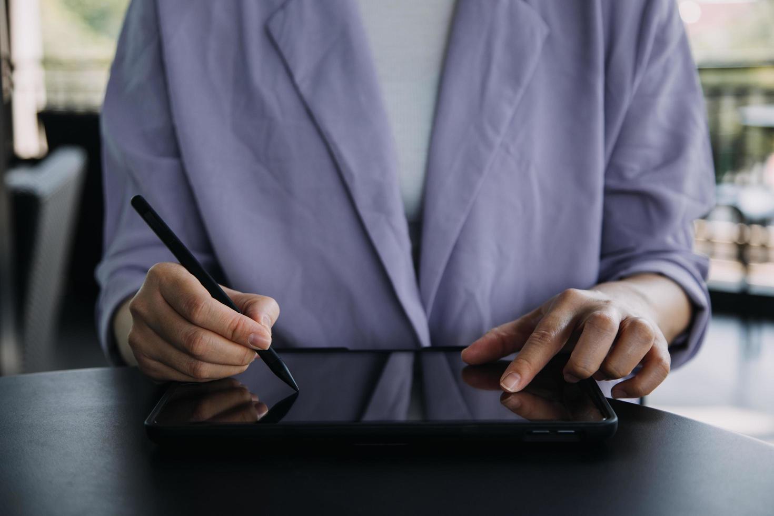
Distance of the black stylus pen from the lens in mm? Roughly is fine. 639
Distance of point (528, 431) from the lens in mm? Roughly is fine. 544
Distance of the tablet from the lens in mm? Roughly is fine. 587
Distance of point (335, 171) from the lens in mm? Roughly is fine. 797
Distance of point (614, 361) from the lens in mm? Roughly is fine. 627
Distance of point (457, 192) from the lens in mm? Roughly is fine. 791
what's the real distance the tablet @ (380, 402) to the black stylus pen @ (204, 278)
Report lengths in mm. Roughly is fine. 131
